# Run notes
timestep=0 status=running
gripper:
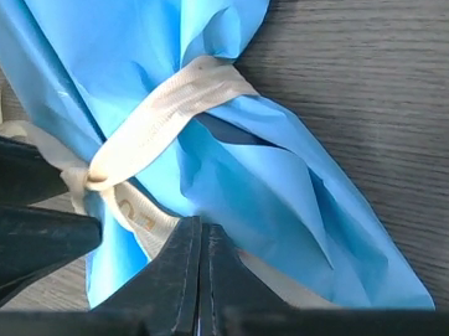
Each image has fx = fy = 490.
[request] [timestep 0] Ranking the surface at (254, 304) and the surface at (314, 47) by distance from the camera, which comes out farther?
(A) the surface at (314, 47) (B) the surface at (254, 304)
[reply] A
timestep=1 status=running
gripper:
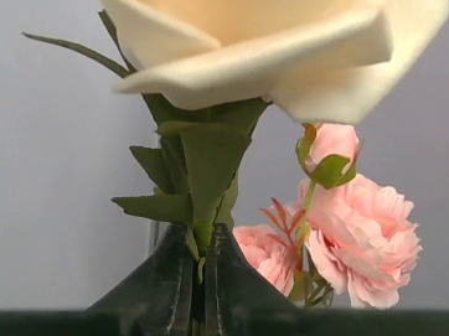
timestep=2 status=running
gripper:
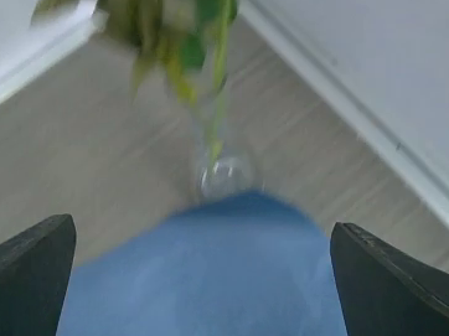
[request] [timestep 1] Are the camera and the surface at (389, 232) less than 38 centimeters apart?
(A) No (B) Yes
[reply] B
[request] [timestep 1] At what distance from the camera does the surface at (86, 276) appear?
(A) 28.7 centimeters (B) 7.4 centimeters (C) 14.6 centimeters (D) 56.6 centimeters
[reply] D
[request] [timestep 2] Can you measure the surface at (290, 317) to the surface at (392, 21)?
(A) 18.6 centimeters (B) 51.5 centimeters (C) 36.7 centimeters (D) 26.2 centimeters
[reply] D
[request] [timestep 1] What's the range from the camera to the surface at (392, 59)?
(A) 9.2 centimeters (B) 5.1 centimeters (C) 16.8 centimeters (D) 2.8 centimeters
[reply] A
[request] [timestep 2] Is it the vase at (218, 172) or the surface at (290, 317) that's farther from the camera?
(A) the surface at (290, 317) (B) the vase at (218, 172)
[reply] B
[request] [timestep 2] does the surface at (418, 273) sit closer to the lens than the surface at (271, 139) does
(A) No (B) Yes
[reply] B
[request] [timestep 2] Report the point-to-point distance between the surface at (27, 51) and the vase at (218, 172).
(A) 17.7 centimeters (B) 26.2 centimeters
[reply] B
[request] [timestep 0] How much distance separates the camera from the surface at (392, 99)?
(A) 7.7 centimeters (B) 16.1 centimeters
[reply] B
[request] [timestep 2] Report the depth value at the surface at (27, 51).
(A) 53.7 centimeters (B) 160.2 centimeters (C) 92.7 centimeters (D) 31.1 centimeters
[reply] A
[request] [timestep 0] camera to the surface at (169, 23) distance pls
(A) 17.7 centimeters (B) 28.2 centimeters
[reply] A
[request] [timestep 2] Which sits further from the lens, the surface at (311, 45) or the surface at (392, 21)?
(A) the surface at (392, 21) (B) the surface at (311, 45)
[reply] B
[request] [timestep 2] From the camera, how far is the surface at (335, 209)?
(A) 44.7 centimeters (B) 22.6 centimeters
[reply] A
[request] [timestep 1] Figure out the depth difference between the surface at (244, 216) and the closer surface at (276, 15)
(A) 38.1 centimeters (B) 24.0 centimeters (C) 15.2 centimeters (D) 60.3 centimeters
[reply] A
